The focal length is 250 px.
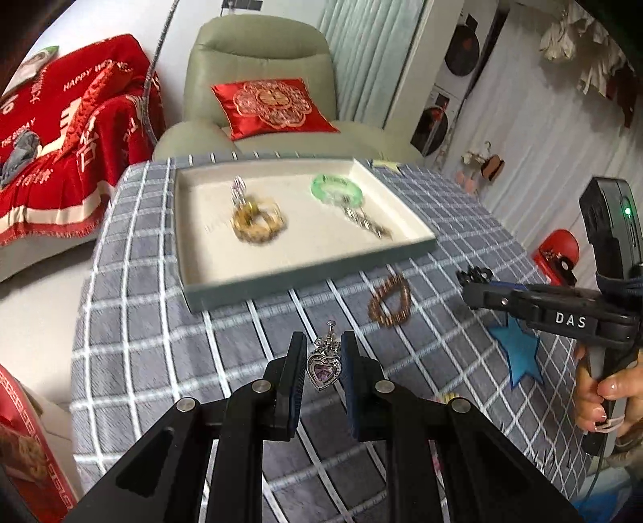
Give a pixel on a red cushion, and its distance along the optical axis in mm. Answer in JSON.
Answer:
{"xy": [273, 107], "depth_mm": 747}

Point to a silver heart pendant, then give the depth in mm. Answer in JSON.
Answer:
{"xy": [324, 366], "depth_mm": 128}

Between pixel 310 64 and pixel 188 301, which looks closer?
pixel 188 301

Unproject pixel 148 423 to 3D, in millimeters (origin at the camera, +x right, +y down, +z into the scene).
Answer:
(-122, 103, 117)

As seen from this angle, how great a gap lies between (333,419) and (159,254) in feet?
0.718

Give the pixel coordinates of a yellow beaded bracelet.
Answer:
(257,221)

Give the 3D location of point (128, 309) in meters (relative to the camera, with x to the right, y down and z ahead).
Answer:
(-0.169, 0.030, 0.164)

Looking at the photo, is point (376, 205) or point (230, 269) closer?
point (230, 269)

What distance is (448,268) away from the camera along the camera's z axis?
0.306 m

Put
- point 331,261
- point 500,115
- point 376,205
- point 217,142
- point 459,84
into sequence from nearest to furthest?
point 331,261, point 376,205, point 217,142, point 459,84, point 500,115

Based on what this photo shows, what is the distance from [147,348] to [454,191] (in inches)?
25.93

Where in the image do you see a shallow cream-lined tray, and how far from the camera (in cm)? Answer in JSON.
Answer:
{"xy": [306, 266], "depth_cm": 20.2}

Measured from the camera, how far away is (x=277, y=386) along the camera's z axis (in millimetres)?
82

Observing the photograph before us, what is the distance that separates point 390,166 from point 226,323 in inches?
19.22

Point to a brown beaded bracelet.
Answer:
(392, 300)

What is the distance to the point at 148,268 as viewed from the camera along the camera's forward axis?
19.5 cm

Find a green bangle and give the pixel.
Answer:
[336,189]

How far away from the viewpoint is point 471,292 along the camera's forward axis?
0.173 metres

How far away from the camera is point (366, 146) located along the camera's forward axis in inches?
32.55

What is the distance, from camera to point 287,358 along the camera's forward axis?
98 millimetres

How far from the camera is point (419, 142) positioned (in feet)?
5.230

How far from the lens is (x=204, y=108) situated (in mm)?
784

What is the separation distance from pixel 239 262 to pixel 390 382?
18.6 cm
